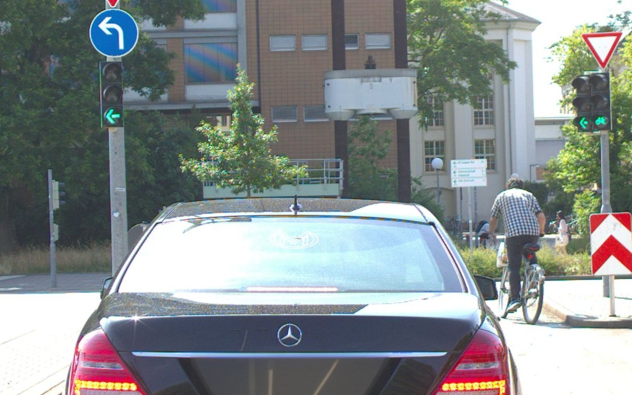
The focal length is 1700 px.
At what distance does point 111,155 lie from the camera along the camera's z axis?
60588 mm

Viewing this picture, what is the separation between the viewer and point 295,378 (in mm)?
6022

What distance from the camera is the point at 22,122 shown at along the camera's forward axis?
58.5 meters

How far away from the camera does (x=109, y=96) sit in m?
60.0

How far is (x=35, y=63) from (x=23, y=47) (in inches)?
73.7

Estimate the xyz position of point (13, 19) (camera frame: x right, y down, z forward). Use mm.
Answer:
(-10344, -6031, 58213)

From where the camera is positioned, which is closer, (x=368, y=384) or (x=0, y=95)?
(x=368, y=384)

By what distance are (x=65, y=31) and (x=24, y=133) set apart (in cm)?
489

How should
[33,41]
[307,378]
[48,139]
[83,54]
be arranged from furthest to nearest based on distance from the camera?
[83,54], [48,139], [33,41], [307,378]

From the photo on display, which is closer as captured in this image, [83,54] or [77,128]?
[77,128]

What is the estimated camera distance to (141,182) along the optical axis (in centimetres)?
6213

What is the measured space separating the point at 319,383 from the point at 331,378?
0.07 metres

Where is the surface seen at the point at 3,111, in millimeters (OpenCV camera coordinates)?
(-10910, -2986, 59412)

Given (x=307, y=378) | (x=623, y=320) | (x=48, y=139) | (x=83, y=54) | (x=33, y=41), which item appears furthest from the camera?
(x=83, y=54)

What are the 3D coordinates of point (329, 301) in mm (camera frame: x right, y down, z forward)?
(52, 392, 6412)

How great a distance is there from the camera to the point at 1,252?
63.9m

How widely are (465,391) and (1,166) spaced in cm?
5344

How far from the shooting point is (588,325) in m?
20.5

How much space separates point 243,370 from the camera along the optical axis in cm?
608

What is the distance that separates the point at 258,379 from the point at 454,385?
702 millimetres

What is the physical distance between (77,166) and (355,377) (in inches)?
2171

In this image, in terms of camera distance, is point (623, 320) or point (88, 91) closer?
point (623, 320)

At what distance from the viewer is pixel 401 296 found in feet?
21.3
